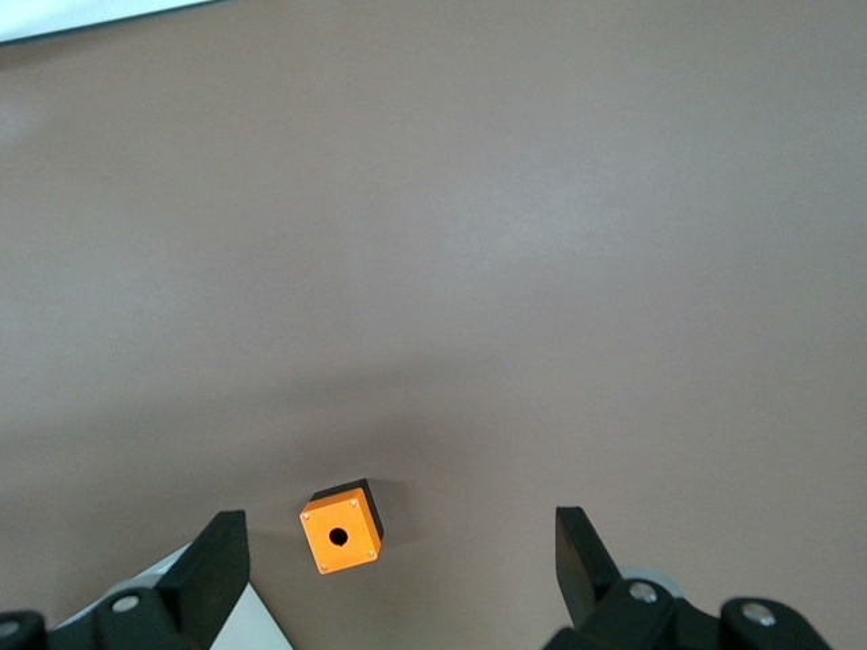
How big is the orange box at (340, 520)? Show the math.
Physical size ≈ 9.4 cm
Opposite edges: (330, 489), (355, 565)
Size in pixels = sqrt((355 - 330)^2 + (565 - 489)^2) = 80 px
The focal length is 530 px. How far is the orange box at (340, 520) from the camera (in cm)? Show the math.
Depth = focal length * physical size / size in pixels = 530 * 9.4 / 80 = 62.3 cm
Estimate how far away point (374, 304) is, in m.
0.643
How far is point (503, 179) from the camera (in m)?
0.621
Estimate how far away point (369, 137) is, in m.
0.624
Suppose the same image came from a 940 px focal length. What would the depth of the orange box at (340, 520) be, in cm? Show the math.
Depth = focal length * physical size / size in pixels = 940 * 9.4 / 80 = 110.5 cm
